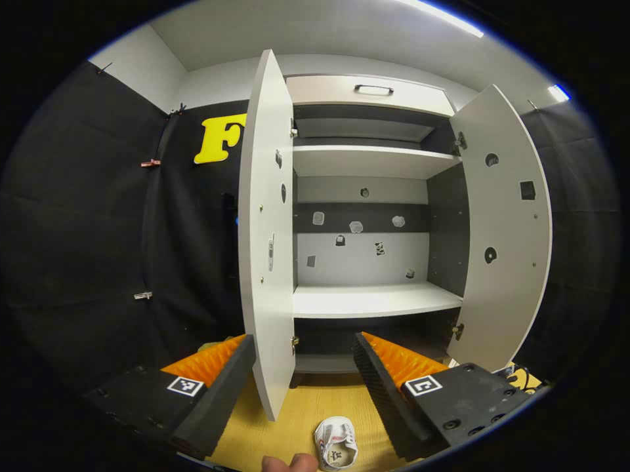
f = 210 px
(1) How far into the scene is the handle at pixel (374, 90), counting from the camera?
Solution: around 0.442 metres
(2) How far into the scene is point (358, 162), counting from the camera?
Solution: around 0.579 metres
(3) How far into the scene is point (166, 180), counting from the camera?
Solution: around 0.799 metres
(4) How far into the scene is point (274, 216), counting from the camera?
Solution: around 0.323 metres
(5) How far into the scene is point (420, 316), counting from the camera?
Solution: around 0.700 metres
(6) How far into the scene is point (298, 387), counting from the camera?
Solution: around 0.502 metres
